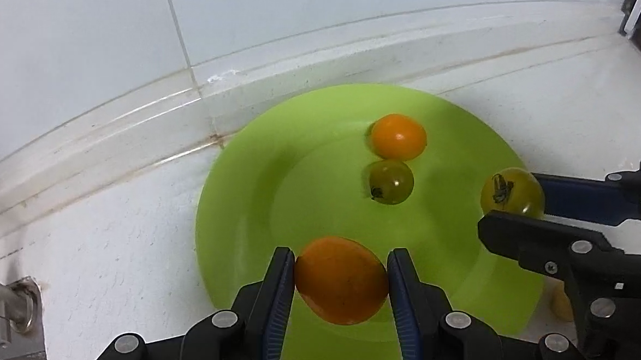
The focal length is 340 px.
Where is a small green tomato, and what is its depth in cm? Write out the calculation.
Pixel: (390, 181)
Endpoints: (365, 182), (414, 182)
Size in pixels = 414 - 365 = 49 px
True size ~ 3.0 cm
Depth = focal length * true size / size in pixels = 340 * 3.0 / 49 = 20.8 cm
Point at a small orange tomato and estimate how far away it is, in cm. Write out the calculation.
Pixel: (397, 136)
Endpoints: (368, 134), (426, 140)
Size in pixels = sqrt((426 - 368)**2 + (140 - 134)**2) = 58 px
True size ~ 3.9 cm
Depth = focal length * true size / size in pixels = 340 * 3.9 / 58 = 22.9 cm
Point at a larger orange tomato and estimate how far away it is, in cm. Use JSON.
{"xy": [342, 280], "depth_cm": 10.9}
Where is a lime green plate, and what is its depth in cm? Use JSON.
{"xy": [256, 195], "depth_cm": 20.6}
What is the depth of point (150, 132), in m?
0.21
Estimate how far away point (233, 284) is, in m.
0.17
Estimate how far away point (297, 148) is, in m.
0.23
